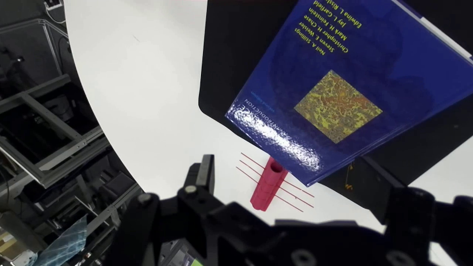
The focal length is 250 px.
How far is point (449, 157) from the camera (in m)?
0.304
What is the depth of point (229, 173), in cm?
60.0
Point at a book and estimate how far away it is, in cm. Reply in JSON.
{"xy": [360, 71], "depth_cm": 27.4}
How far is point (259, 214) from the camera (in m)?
0.637
